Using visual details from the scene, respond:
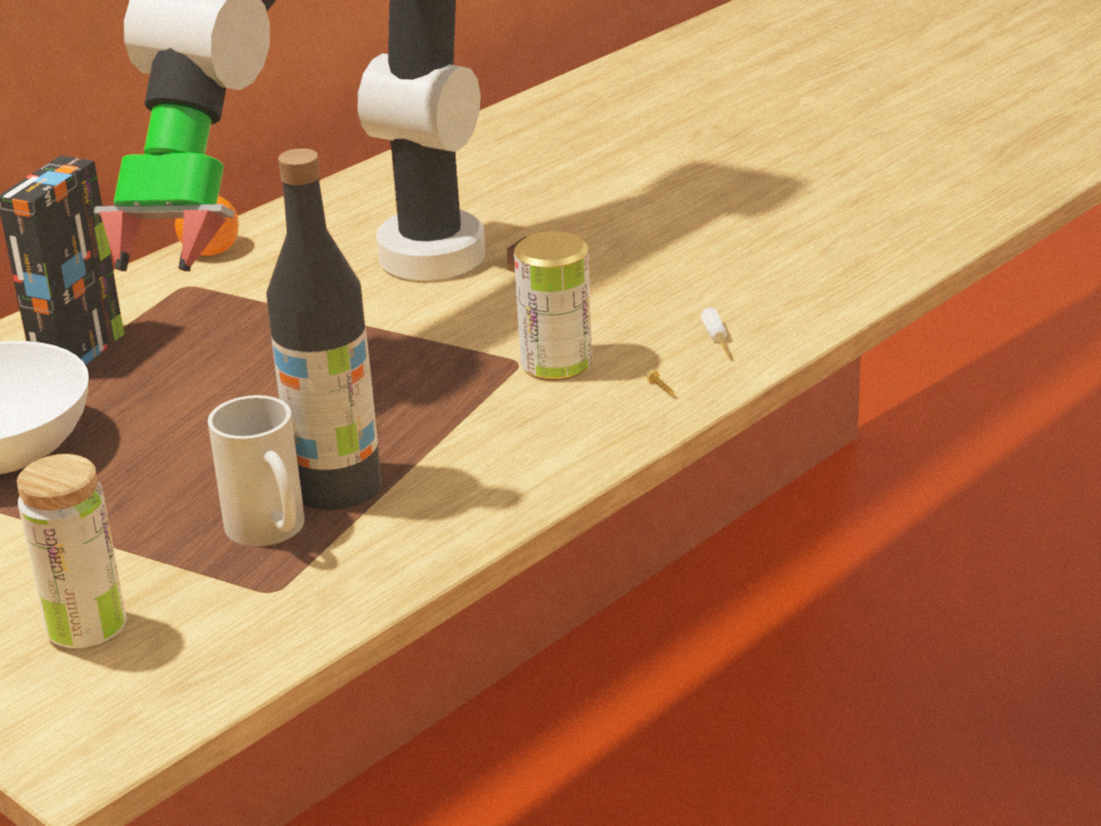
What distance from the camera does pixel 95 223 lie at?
189.5 centimetres

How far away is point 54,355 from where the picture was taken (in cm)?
182.6

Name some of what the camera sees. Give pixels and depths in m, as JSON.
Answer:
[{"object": "screwdriver", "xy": [715, 327], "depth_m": 1.899}, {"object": "jar", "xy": [71, 552], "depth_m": 1.492}]

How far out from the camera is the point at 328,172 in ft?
7.933

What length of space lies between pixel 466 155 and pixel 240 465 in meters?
0.780

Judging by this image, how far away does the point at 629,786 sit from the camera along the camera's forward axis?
110.02 inches

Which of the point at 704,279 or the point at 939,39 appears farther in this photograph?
the point at 939,39

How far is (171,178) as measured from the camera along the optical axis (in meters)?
1.666

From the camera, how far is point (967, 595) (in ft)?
10.278

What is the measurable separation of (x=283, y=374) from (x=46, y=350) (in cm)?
30.6

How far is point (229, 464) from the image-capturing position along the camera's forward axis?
1614mm

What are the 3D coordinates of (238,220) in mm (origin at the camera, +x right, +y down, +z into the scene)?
(-321, -198, 2101)

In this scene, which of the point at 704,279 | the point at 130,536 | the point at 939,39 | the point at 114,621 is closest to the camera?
the point at 114,621

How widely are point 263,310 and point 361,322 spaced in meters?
0.392

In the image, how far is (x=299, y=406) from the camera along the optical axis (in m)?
1.643

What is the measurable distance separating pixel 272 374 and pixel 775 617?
4.593 ft

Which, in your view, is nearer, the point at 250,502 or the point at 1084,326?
the point at 250,502

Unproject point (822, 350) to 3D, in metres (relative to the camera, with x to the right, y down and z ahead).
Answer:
(0.251, -0.058, 1.885)
